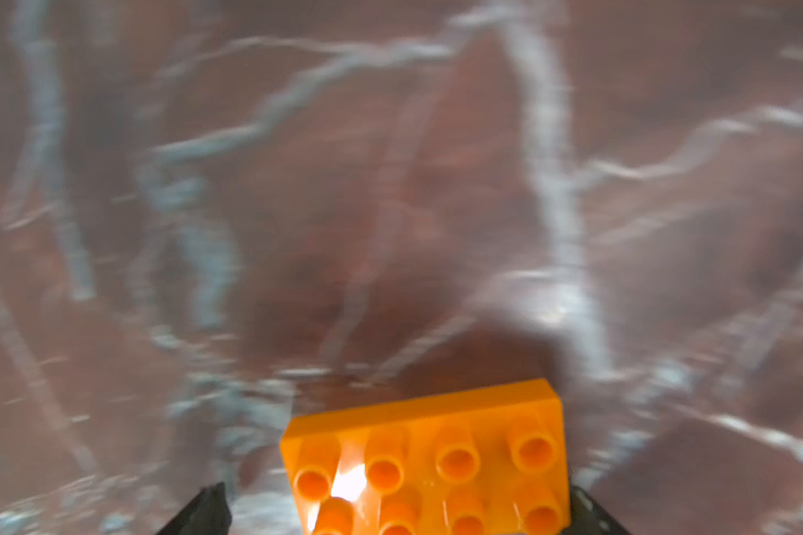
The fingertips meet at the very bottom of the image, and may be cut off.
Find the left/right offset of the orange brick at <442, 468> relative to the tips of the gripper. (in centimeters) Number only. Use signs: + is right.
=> 1.1
